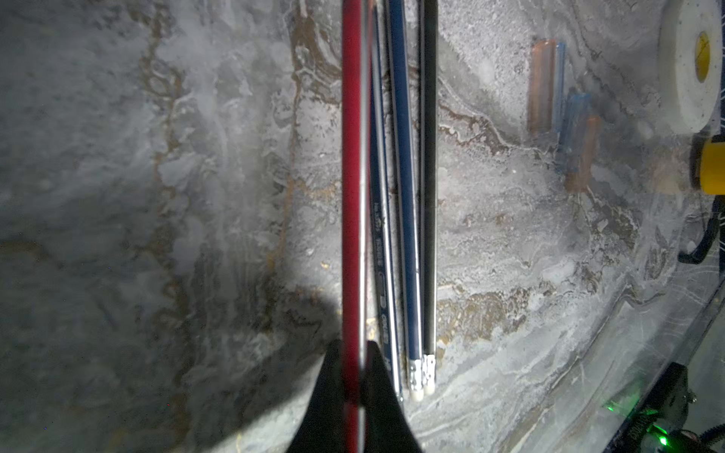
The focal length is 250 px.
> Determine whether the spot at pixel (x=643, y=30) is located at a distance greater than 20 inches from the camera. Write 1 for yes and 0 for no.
0
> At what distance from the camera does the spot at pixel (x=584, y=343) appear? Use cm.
19.5 centimetres from the camera.
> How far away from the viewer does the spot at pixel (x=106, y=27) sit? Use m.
Approximately 0.069 metres.
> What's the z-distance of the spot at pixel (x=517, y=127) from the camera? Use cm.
It's roughly 14.4 centimetres from the lens.
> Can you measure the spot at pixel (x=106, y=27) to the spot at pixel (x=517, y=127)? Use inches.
I'd say 7.0 inches.
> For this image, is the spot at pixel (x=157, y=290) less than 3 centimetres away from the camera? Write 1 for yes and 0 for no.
0
